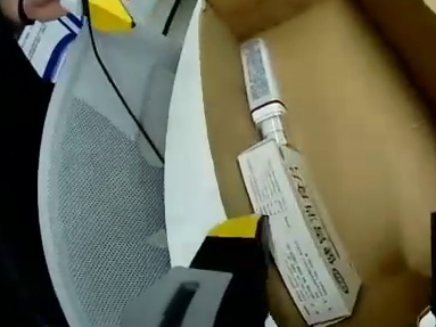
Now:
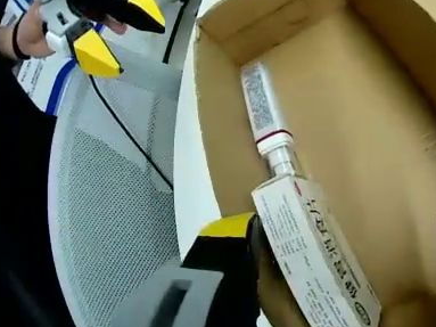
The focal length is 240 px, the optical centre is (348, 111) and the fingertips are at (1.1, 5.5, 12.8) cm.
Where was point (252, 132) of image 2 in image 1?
[248, 101]
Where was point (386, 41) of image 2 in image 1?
[382, 28]
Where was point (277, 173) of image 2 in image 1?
[266, 139]
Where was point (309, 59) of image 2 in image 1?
[307, 39]
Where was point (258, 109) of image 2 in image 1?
[256, 81]
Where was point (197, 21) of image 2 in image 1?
out of view
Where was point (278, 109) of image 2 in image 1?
[274, 82]
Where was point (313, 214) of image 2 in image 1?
[295, 180]
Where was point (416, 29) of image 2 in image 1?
[412, 18]
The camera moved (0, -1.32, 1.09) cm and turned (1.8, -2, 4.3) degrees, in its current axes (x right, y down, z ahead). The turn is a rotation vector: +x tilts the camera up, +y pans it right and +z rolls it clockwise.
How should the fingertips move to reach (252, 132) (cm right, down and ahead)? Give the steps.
Match in image 1: (248, 101)
Lens distortion: too large to triangulate
Depth ≈ 19.3 cm
Right of the camera ≈ -8.2 cm
Down from the camera ≈ 1.8 cm
From the fingertips = (right, down, depth) − fingertips = (-8.2, 1.8, 19.3) − (1.1, 5.5, 12.8) = (-9.3, -3.7, 6.5) cm
Between the fingers? no
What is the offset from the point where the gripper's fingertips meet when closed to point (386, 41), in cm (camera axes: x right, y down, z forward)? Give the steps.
Match in image 1: (382, 28)
Lens distortion: small
Corrected for the turn = (382, 28) rotated by (-1.8, 2, -4.3) degrees = (384, 33)
Disparity in y = 33 − 41 = -8 px, too small to triangulate
Depth ≈ 21.9 cm
Right of the camera ≈ 3.6 cm
Down from the camera ≈ -6.6 cm
From the fingertips = (right, down, depth) − fingertips = (3.6, -6.6, 21.9) − (1.1, 5.5, 12.8) = (2.5, -12.1, 9.1) cm
Between the fingers? no
